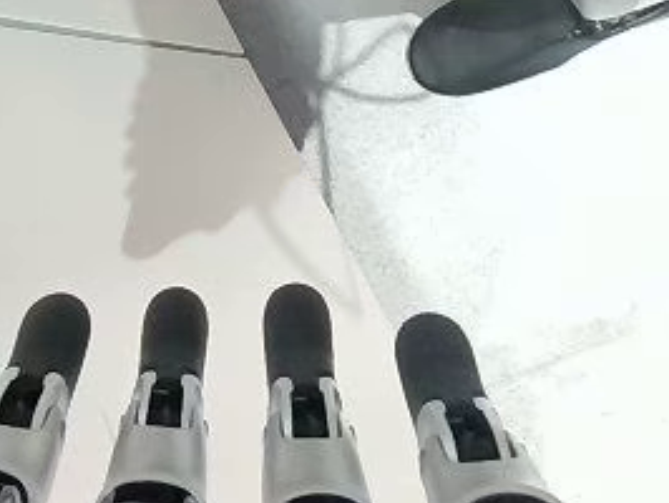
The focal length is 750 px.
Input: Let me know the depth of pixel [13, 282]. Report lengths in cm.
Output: Pixel [13, 282] sits about 19 centimetres away.
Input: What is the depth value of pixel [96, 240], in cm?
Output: 23 centimetres.
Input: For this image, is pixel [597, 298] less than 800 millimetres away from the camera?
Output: yes
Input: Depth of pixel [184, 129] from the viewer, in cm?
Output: Roughly 35 centimetres.
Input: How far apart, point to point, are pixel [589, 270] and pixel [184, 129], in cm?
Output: I'd say 33 centimetres.
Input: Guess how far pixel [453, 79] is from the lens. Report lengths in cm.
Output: 56 centimetres.
